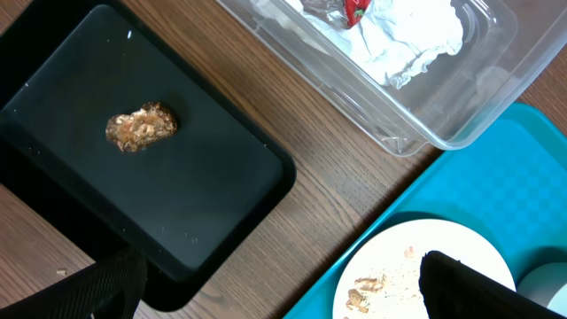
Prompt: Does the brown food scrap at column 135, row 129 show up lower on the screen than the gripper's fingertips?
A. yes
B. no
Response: B.

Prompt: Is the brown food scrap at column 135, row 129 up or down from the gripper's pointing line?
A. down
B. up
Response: A.

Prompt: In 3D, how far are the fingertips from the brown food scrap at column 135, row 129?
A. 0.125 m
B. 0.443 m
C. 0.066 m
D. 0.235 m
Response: D.

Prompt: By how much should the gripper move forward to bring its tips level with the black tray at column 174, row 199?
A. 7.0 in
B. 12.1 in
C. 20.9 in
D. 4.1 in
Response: A.

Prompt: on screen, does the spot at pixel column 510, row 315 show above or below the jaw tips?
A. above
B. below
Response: B.

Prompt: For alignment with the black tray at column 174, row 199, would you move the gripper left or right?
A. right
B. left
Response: B.

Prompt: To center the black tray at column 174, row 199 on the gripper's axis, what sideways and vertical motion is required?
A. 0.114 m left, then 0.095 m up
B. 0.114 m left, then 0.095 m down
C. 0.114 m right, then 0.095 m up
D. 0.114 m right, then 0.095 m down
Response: B.

